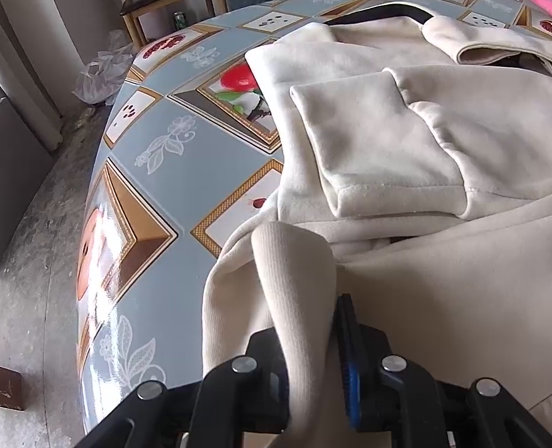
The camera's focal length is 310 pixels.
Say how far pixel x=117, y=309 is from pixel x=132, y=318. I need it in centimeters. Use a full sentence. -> The segment joining pixel x=117, y=309 and pixel x=132, y=318 has a length of 1.4 cm.
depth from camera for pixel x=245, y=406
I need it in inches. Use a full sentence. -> Looking through the camera, pixel x=245, y=406 is about 2.7 in away.
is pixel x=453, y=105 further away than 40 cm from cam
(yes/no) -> no
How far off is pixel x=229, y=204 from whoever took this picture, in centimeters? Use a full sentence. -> Seen from the camera, pixel x=229, y=204 lies at a depth of 17.7 cm.
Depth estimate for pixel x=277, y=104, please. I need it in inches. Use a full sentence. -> The estimated depth of pixel x=277, y=104 from the camera is 7.6 in.
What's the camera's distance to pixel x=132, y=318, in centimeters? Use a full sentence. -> The depth of pixel x=132, y=318 is 14.8 cm.
